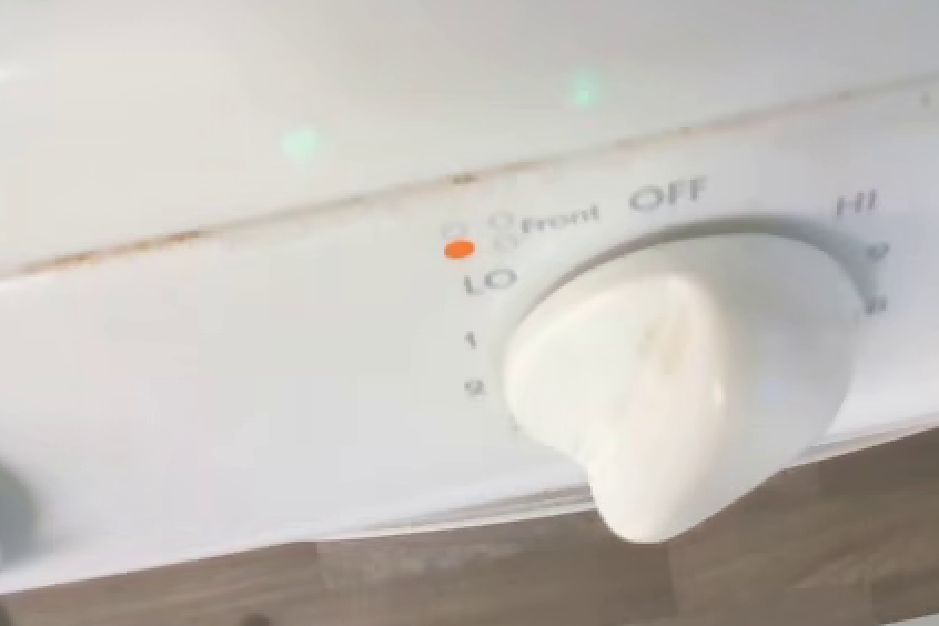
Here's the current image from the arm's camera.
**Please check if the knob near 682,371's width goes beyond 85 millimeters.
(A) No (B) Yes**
A

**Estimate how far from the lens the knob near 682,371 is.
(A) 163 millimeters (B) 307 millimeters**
A

